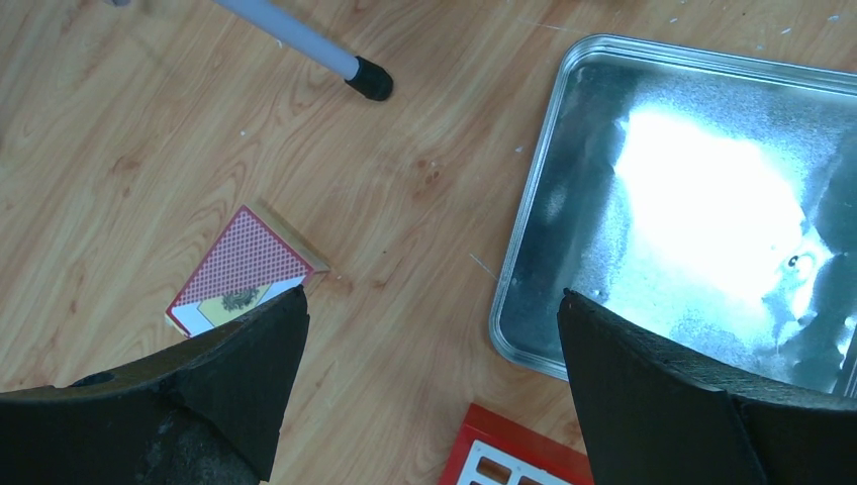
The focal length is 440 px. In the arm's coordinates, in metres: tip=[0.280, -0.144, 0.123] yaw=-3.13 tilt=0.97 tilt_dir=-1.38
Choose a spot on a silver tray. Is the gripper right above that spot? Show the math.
Silver tray: pixel (688, 209)
Going straight down, the gripper lands at: (480, 286)
Offset right in the image ~ 0.112 m
Offset up in the image ~ 0.044 m
Image right, in the arm's axes = (cos(yaw), sin(yaw)) = (cos(-3.13), sin(-3.13)) = (-1.000, -0.012)
Image up, in the arm's axes = (-sin(yaw), cos(yaw)) = (0.012, -1.000)
Move = offset right * image right + offset up * image up = 0.112 * (-1.000, -0.012) + 0.044 * (0.012, -1.000) = (-0.111, -0.045) m
Target = tip + move = (0.280, -0.144) + (-0.111, -0.045) = (0.169, -0.189) m
Length of the move = sqrt((-0.111)**2 + (-0.045)**2) = 0.120 m
Lined up (within 0.02 m)? 0.120 >= 0.02, so no
